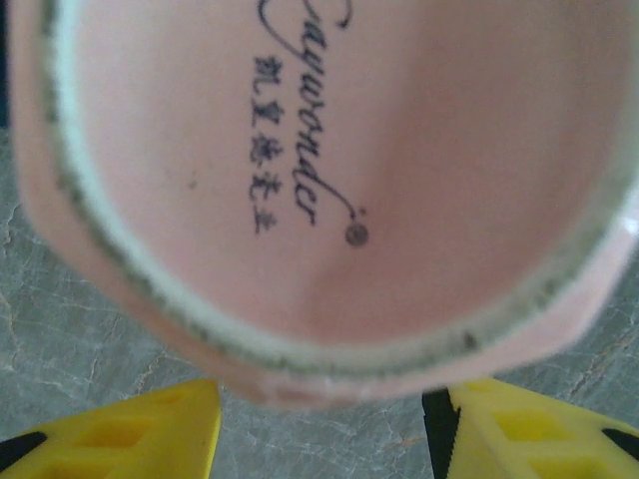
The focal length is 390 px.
- what is distance of the spot at (412, 420) to the camera
- about 0.170 m
- camera to the spot at (298, 456) distance pls
- about 0.179 m
- Tell me the distance from the viewpoint to the spot at (163, 418).
- about 0.069 m
